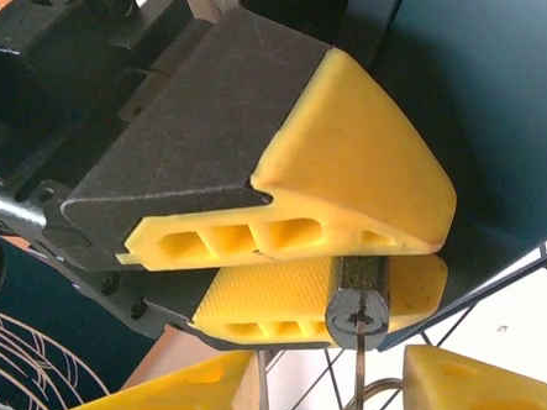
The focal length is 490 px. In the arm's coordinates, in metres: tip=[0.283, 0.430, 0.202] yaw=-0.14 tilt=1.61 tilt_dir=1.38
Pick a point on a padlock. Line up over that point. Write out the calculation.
Padlock: pixel (356, 310)
Going straight down, the gripper lands at: (328, 372)
Offset right in the image ≈ 0.010 m
Offset up in the image ≈ 0.008 m
Image right, in the arm's axes = (cos(yaw), sin(yaw)) = (cos(-0.14), sin(-0.14)) = (0.990, -0.140)
Image up, in the arm's axes = (-sin(yaw), cos(yaw)) = (0.140, 0.990)
Move = offset right × image right + offset up × image up = 0.010 × (0.990, -0.140) + 0.008 × (0.140, 0.990) = (0.011, 0.007) m
Goal = tip + move = (0.283, 0.430) + (0.011, 0.007) = (0.294, 0.437) m
Distance to move = √(0.011² + 0.007²) = 0.013 m
Lined up already (within 0.02 m)? 0.013 < 0.02, so yes
